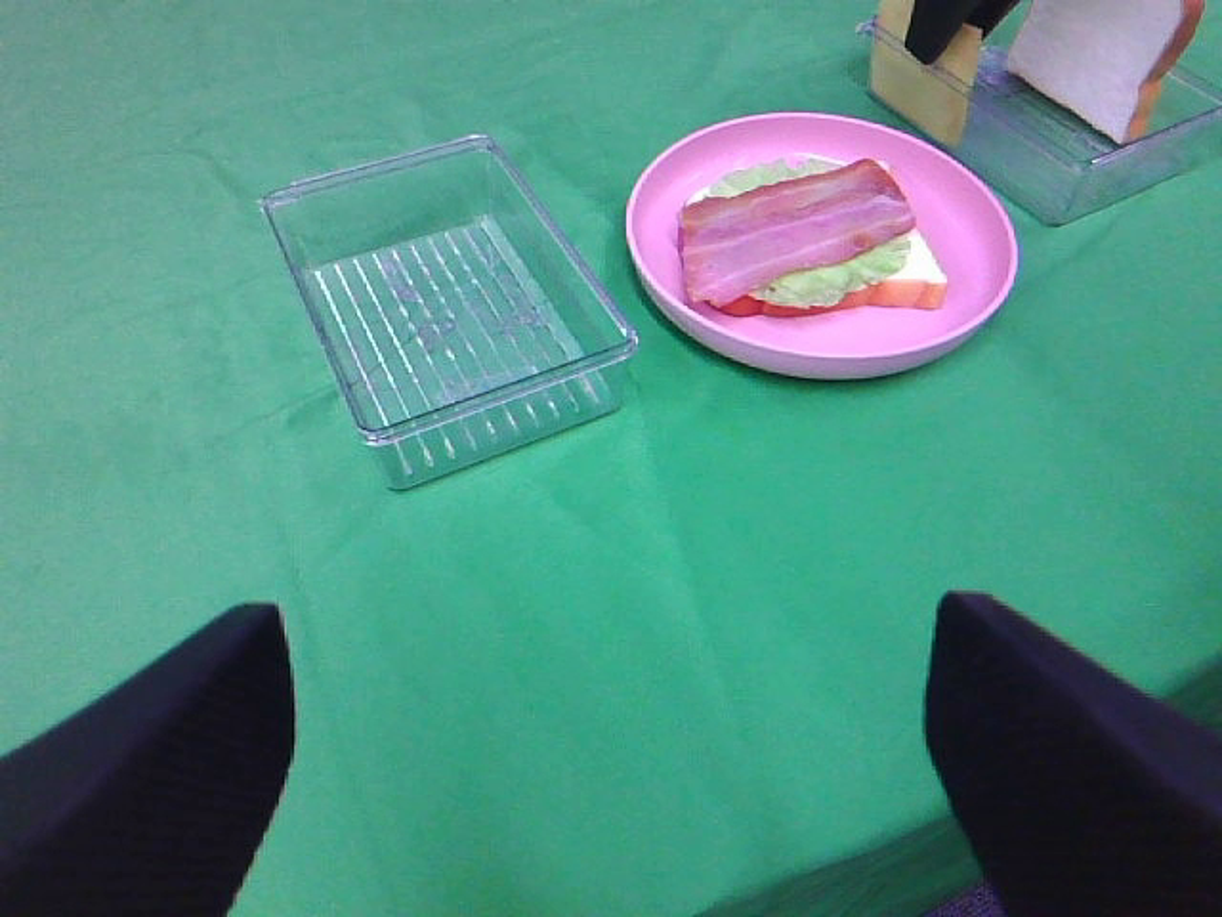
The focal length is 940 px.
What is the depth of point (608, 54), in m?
0.694
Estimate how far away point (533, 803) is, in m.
0.349
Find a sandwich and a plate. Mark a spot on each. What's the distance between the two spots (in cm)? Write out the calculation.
Sandwich: at (816, 237), depth ≈ 50.7 cm
Plate: at (863, 342), depth ≈ 49.7 cm
Gap across the image ≈ 6.2 cm
Depth gap = 50.7 − 49.7 = 1.0 cm
Total distance = √(gap across the image² + depth gap²) = √(6.2² + 1.0²) = 6.3 cm
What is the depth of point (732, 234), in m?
0.513
